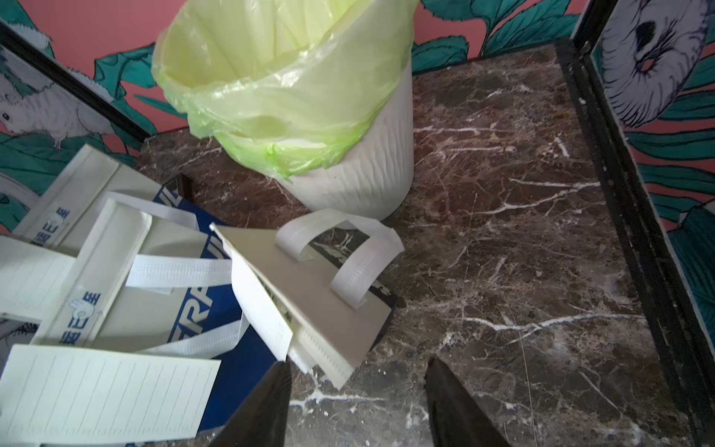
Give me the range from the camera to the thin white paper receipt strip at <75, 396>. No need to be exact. 200 millimetres
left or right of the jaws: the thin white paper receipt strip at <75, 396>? left
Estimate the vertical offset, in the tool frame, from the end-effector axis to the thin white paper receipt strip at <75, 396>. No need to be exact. 113 millimetres down
